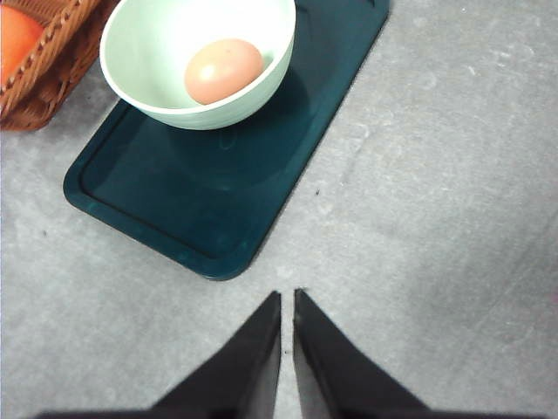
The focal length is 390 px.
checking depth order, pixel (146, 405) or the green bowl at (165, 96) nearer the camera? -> It looks like pixel (146, 405) is nearer.
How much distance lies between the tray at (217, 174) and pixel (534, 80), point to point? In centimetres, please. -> approx 23.5 cm
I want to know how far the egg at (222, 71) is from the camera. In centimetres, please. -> I'd estimate 26.5 cm.
